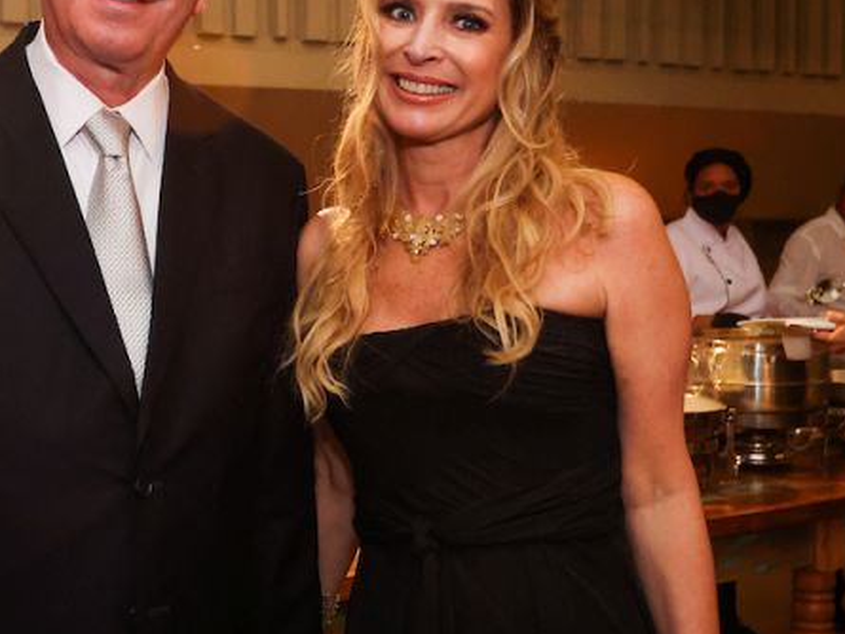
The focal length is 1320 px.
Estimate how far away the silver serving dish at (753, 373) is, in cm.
318.6
